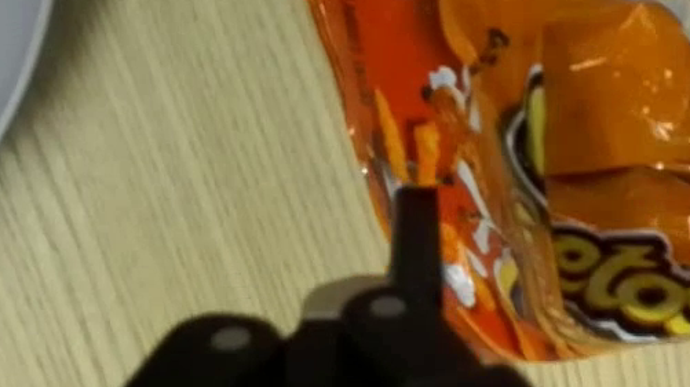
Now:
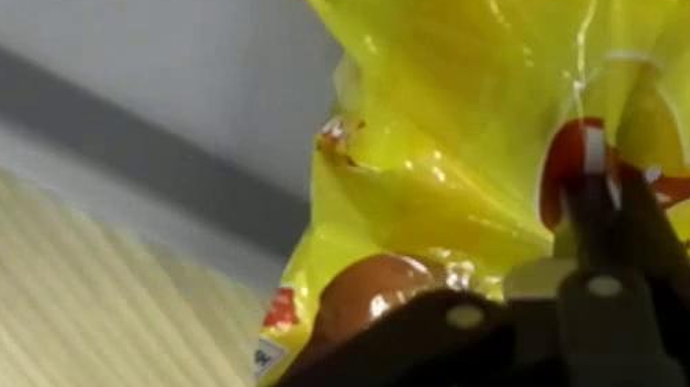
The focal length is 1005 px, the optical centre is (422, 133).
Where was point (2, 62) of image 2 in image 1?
out of view
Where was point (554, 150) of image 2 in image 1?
out of view
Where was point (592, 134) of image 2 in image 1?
out of view
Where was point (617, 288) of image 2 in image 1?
on the gripper
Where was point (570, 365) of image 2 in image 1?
on the gripper
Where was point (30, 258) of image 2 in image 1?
out of view
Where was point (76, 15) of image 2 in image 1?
out of view
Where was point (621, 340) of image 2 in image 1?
on the gripper
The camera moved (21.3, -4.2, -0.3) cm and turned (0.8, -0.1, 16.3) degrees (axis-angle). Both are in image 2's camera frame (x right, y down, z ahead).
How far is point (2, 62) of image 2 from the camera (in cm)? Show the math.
Same point in image 1: out of view, so can't triangulate
Depth: about 22.9 cm
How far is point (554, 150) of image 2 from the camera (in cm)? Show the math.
Same point in image 1: out of view, so can't triangulate
Depth: about 16.7 cm
